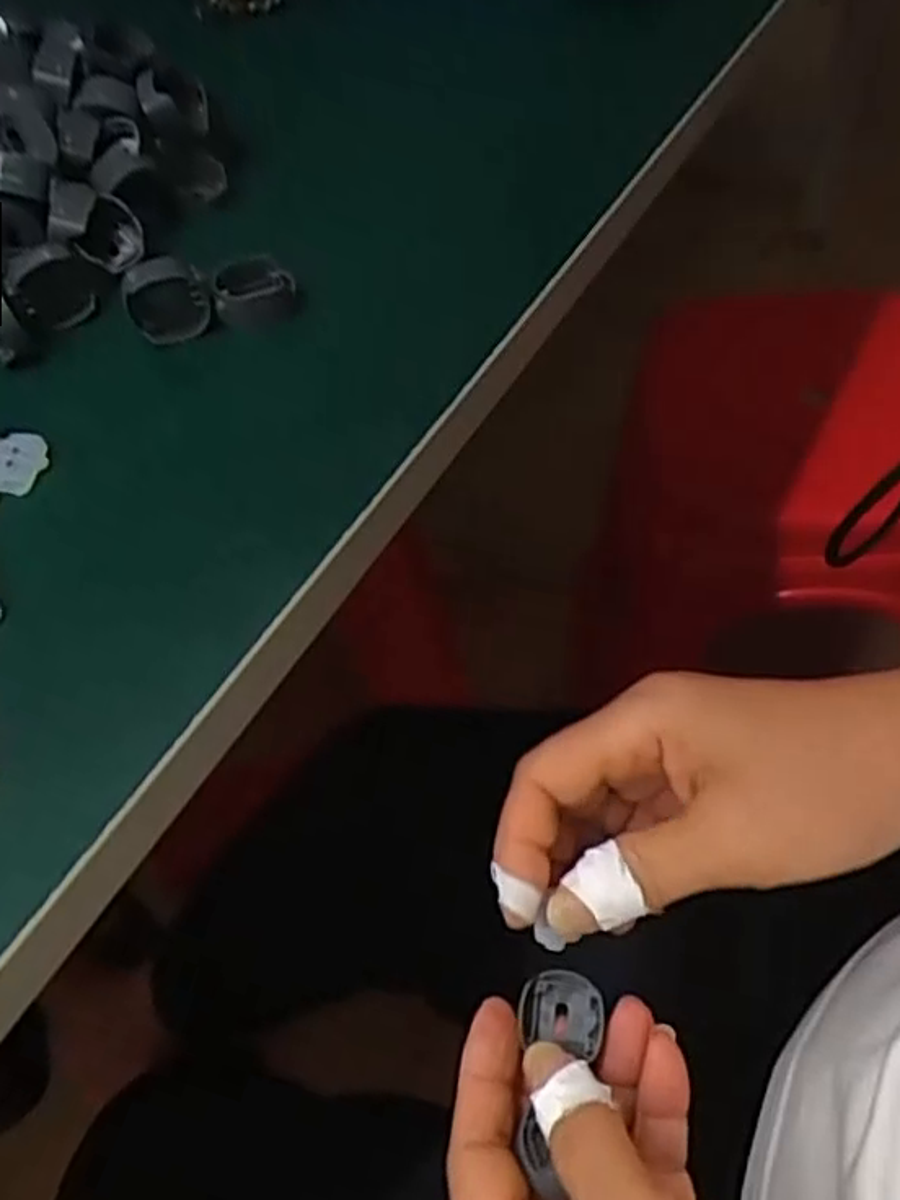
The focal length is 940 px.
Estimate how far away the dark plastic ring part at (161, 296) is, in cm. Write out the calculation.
Opposite edges: (123, 301), (213, 301)
Physical size: about 3.1 cm
Size in pixels = 213 - 123 = 90 px
Depth = focal length * physical size / size in pixels = 940 * 3.1 / 90 = 32.4 cm
